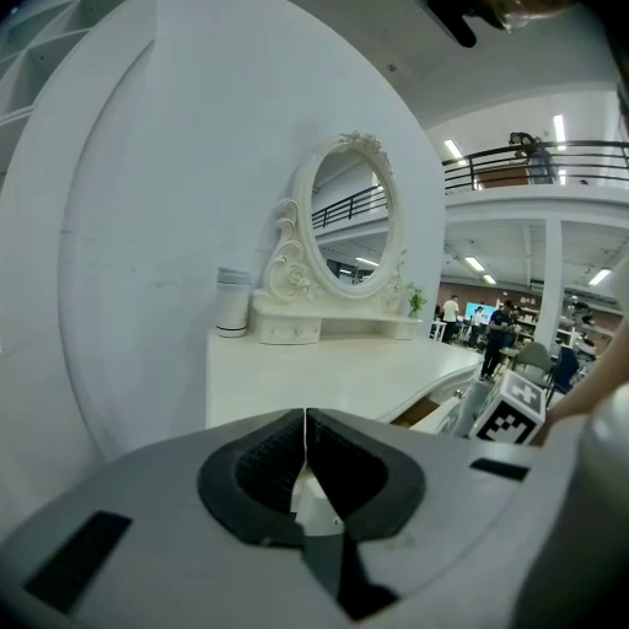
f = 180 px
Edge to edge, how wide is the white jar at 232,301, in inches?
about 3 inches
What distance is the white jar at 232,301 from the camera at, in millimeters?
about 461 millimeters
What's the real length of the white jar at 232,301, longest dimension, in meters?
about 0.16 meters
